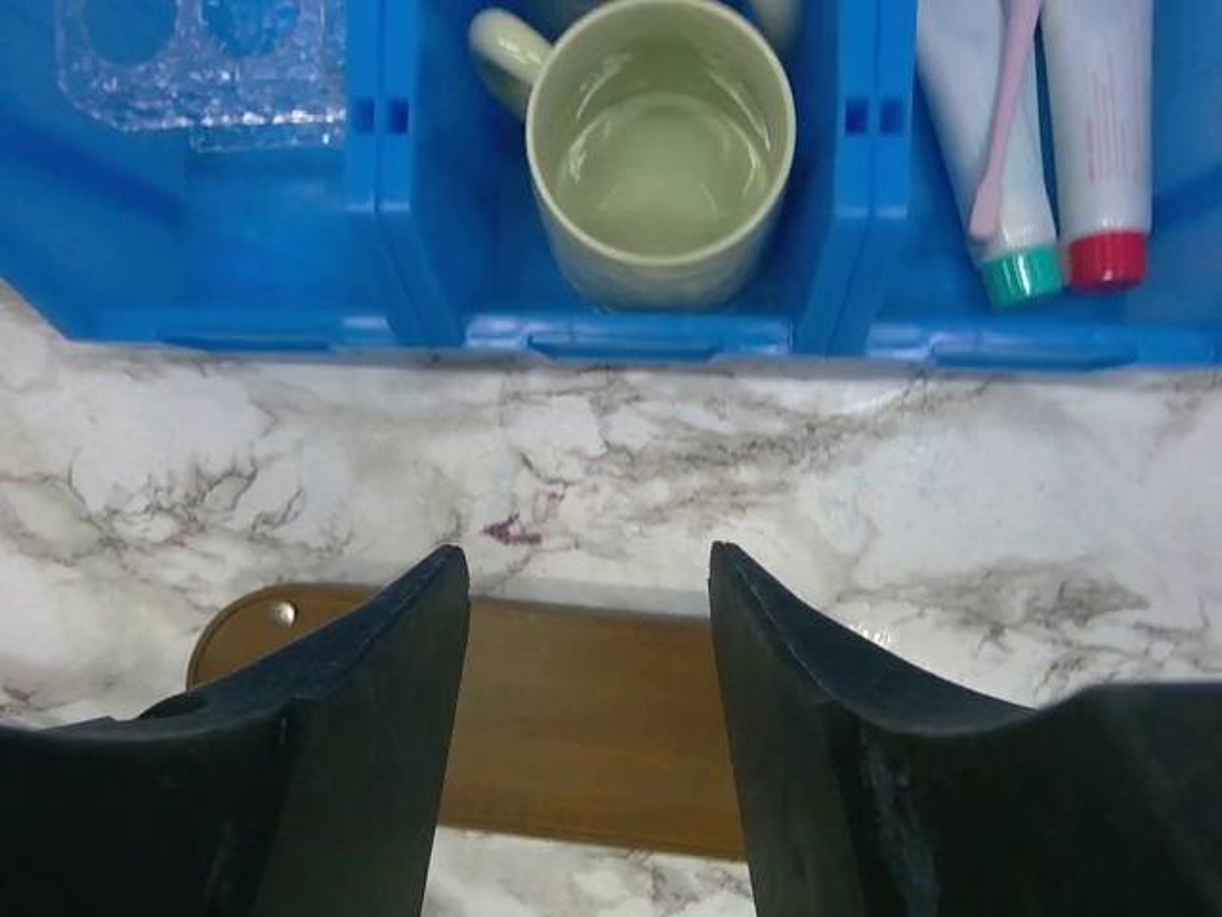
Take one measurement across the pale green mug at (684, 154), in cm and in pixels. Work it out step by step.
Actual size ≈ 8.8 cm
Opposite edges: (527, 154), (793, 154)
Size in the image = 793 − 527 = 266 px
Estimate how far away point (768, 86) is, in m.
0.250
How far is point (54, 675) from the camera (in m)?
0.367
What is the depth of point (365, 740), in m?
0.088
